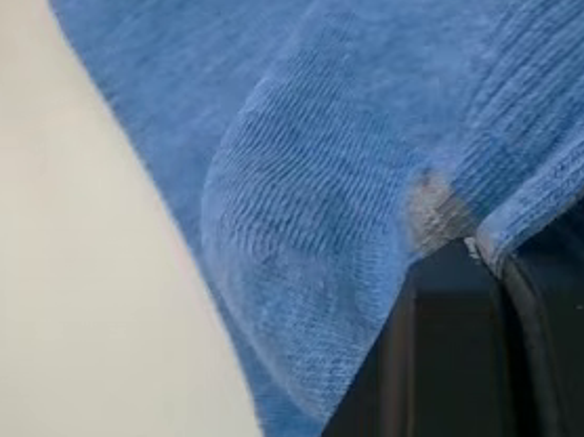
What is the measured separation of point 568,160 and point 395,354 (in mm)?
37

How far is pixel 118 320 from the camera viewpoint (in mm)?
147

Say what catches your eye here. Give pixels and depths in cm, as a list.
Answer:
- blue fabric [442,131]: 10.7 cm

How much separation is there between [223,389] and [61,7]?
0.307 feet

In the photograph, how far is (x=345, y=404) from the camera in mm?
72

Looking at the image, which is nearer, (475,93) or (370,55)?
(475,93)

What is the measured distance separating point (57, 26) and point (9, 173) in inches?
1.47

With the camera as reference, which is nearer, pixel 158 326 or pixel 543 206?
pixel 543 206

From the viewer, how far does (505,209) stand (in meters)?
0.094

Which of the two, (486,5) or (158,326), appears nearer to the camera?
(486,5)

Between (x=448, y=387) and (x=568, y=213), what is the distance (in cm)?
4.1

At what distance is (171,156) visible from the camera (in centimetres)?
14.8

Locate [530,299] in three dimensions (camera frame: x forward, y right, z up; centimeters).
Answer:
(7.5, 2.2, -0.8)

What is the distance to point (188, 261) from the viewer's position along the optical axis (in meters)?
0.142

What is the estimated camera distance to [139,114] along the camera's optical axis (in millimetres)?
156

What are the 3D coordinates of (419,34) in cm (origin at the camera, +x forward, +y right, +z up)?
(12.0, 1.9, 2.7)

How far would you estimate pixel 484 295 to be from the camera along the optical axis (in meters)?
0.075

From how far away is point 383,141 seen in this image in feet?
0.379
